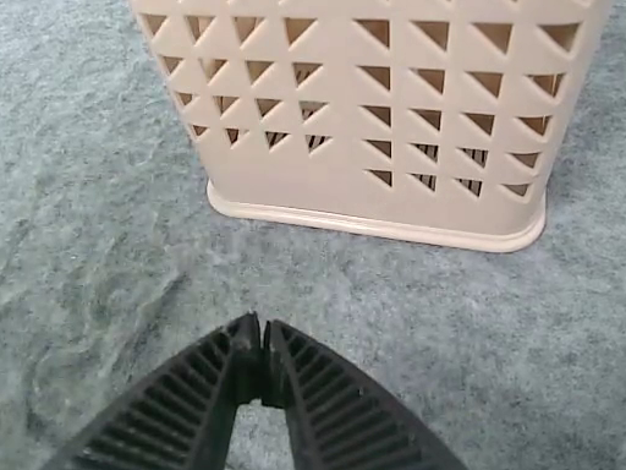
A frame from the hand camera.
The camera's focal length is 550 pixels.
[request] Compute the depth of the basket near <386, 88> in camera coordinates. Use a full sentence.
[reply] The basket near <386, 88> has a depth from the camera of 16.5 cm.
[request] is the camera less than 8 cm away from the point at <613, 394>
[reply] no
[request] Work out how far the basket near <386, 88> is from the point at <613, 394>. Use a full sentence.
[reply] Measured in 3D, the distance from the basket near <386, 88> to the point at <613, 394> is 11.9 cm.
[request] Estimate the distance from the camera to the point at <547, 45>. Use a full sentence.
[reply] The point at <547, 45> sits 14.2 cm from the camera.
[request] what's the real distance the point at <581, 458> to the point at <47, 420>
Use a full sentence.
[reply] The estimated distance from the point at <47, 420> to the point at <581, 458> is 17.4 cm.
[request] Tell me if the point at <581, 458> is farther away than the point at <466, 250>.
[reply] no
